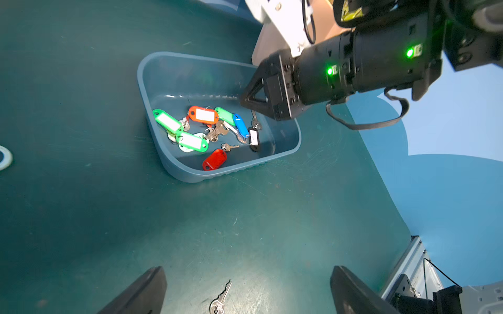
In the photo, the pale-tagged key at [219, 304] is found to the left of the gripper.
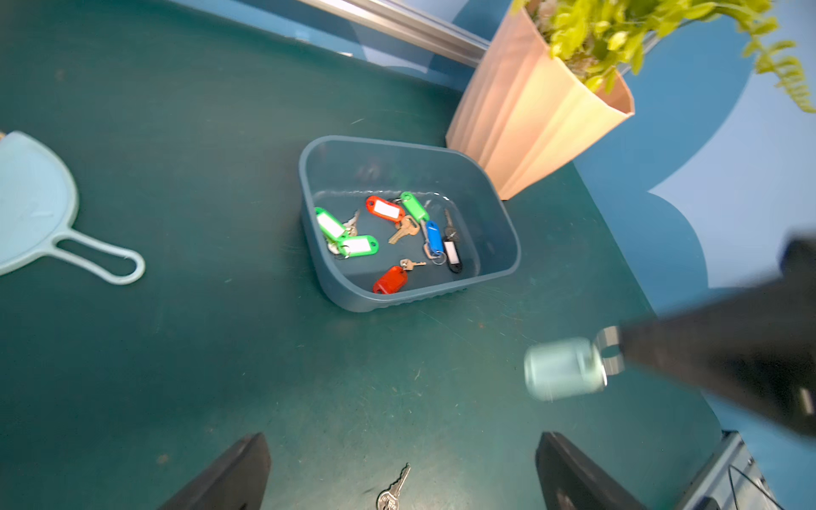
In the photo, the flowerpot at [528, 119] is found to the right of the gripper.
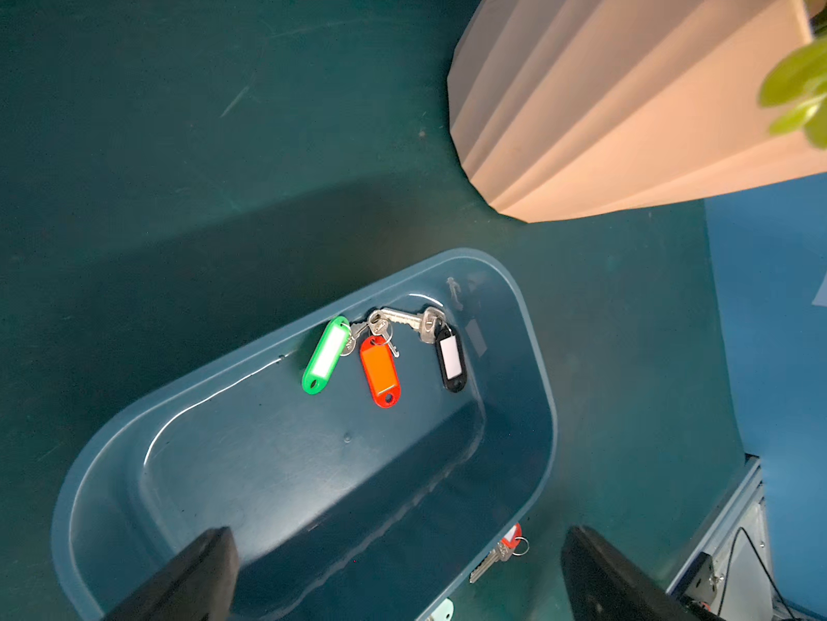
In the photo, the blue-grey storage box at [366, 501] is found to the left of the gripper.
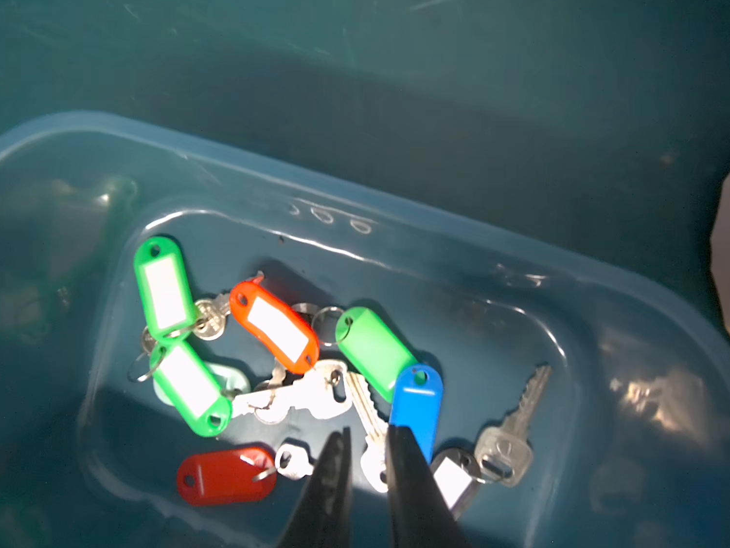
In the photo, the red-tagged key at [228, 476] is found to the left of the gripper.
